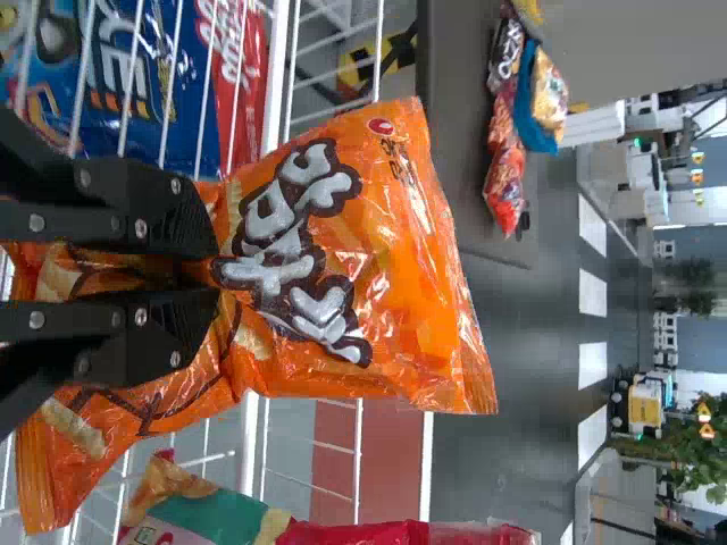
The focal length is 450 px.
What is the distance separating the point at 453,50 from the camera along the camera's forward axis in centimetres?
100.9

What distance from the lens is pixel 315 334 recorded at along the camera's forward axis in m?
0.18

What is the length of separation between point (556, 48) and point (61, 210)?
176.1 centimetres

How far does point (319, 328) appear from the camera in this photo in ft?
0.61

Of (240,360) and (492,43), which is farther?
(492,43)

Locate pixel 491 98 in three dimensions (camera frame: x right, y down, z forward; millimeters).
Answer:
(318, -447, 1157)

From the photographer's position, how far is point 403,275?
7.52 inches

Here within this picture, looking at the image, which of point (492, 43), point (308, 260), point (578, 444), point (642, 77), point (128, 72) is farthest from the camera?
point (578, 444)

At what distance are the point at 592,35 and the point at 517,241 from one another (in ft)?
2.53

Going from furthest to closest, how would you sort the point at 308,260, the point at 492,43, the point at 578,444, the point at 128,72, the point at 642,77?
the point at 578,444
the point at 642,77
the point at 492,43
the point at 128,72
the point at 308,260

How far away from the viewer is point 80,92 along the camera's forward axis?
0.932ft

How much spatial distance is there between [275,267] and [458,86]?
0.96 m

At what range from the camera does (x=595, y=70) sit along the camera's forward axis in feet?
5.37

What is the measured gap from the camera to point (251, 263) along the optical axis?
0.18 m

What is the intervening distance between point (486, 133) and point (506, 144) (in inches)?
2.23

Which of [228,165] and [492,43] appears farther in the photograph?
[492,43]

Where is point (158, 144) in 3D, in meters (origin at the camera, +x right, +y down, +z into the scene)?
(-0.146, -0.088, 0.310)

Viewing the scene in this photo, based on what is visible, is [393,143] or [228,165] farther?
[228,165]

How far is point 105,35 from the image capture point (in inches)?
11.53

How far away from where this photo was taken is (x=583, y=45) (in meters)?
1.50

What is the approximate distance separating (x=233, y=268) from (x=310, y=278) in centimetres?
3.1

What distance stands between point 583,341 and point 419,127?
19.003 feet

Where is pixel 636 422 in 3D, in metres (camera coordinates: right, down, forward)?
(3.908, 2.240, 6.467)
